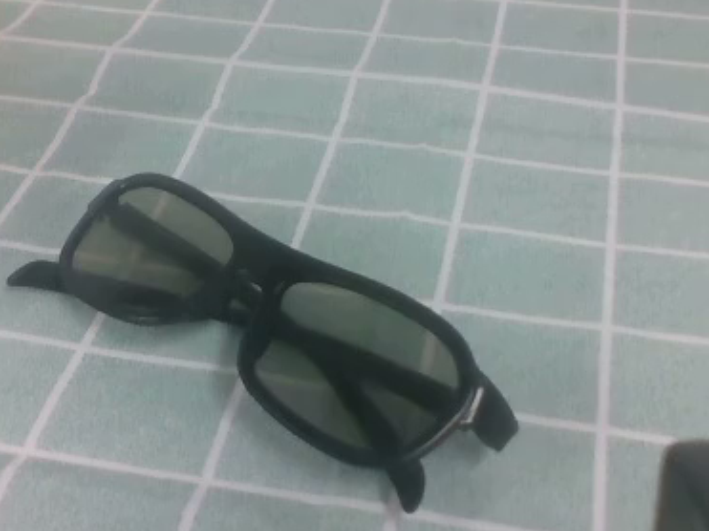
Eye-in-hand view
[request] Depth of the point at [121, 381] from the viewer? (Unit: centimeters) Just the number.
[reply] 32
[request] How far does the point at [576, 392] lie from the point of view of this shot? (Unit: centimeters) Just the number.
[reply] 31
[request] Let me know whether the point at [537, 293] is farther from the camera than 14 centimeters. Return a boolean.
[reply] true
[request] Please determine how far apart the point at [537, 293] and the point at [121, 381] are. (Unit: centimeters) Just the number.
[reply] 12
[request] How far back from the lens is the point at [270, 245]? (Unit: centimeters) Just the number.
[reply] 36
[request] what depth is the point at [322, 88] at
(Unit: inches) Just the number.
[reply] 17
